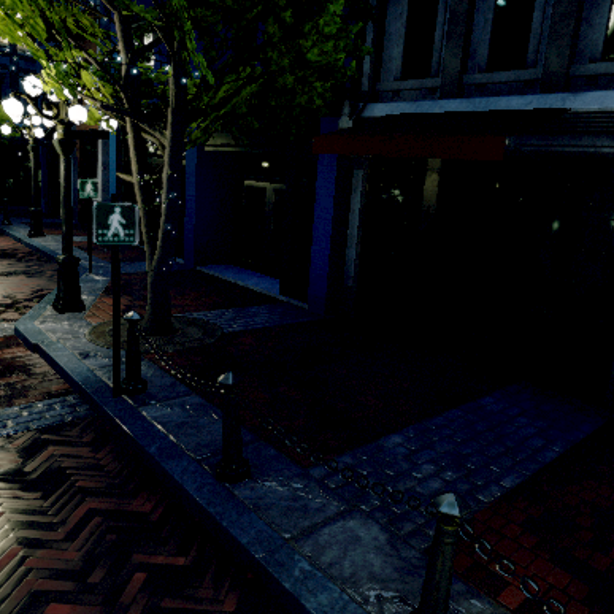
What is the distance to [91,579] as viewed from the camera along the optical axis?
11.0ft

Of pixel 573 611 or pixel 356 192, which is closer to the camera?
pixel 573 611

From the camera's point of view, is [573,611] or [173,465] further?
[173,465]

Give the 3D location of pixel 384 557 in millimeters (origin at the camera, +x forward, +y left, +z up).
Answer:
(3331, -531, -1650)

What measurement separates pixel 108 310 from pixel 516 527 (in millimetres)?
7306

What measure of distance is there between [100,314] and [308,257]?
372cm

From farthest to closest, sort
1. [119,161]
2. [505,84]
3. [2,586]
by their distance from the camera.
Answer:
1. [119,161]
2. [505,84]
3. [2,586]

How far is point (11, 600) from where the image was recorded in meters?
3.19

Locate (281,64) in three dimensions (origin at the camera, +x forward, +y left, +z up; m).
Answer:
(6.24, 0.27, 2.96)

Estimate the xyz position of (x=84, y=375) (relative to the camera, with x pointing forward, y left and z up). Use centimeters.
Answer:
(609, 242, -76)

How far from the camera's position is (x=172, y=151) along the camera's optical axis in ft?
22.7

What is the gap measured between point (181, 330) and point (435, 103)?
199 inches

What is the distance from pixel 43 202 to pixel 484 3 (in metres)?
21.9

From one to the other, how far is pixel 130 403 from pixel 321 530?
2692 millimetres

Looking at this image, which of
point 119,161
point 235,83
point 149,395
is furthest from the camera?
point 119,161

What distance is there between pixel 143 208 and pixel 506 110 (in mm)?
5127

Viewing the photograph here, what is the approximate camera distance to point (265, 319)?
8913mm

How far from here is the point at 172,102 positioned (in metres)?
6.74

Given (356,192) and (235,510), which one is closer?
(235,510)

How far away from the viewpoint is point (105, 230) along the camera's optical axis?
509cm

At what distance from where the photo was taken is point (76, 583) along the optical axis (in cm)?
332

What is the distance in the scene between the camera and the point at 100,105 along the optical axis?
6379 mm

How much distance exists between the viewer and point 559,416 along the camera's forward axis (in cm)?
559
